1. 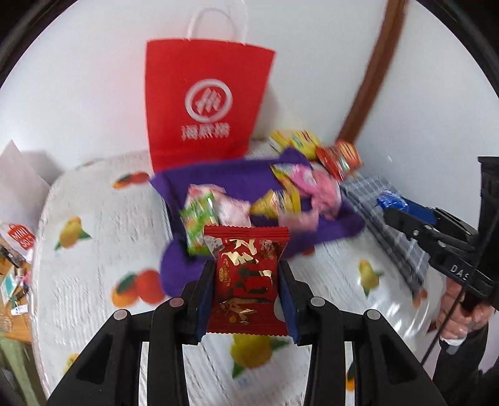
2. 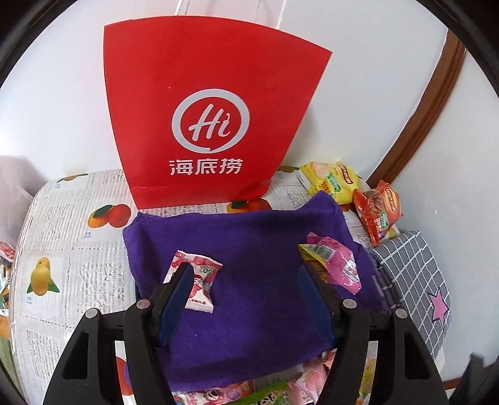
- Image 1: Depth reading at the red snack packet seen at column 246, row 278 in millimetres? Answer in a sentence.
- Looking through the camera, the red snack packet seen at column 246, row 278 is about 100 mm away.
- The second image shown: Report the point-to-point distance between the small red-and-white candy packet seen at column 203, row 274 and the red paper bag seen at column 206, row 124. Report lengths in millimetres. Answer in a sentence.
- The straight-line distance between the small red-and-white candy packet seen at column 203, row 274 and the red paper bag seen at column 206, row 124 is 171 mm.
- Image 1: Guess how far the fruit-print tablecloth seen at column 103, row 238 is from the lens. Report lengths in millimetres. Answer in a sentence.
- The fruit-print tablecloth seen at column 103, row 238 sits 246 mm from the camera.
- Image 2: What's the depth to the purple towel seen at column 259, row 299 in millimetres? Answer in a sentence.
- Looking through the camera, the purple towel seen at column 259, row 299 is about 231 mm away.
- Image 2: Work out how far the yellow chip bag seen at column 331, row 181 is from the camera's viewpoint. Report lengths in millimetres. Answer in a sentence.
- In camera coordinates, the yellow chip bag seen at column 331, row 181 has a depth of 348 mm.
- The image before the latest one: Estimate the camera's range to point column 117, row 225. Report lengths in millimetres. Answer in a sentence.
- The picture puts point column 117, row 225 at a depth of 267 mm.
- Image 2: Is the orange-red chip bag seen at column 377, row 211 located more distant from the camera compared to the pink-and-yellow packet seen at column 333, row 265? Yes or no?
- yes
